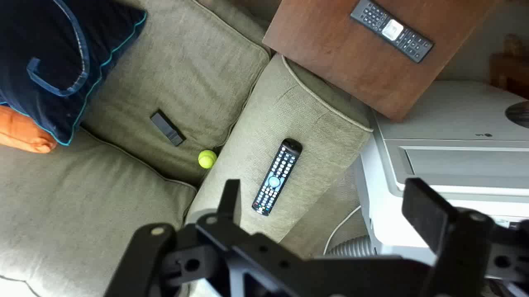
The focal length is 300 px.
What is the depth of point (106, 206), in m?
0.849
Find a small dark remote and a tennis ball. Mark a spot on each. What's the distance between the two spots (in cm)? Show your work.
Small dark remote: at (167, 128), depth ≈ 99.0 cm
Tennis ball: at (207, 159), depth ≈ 99.9 cm
Gap across the image ≈ 16.2 cm
Depth gap = 99.9 - 99.0 = 0.9 cm
Distance = √(gap across the image² + depth gap²) = √(16.2² + 0.9²) = 16.2 cm
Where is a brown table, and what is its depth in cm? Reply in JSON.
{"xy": [331, 41], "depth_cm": 69.4}
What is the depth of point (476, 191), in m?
0.551
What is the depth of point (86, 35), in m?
0.772
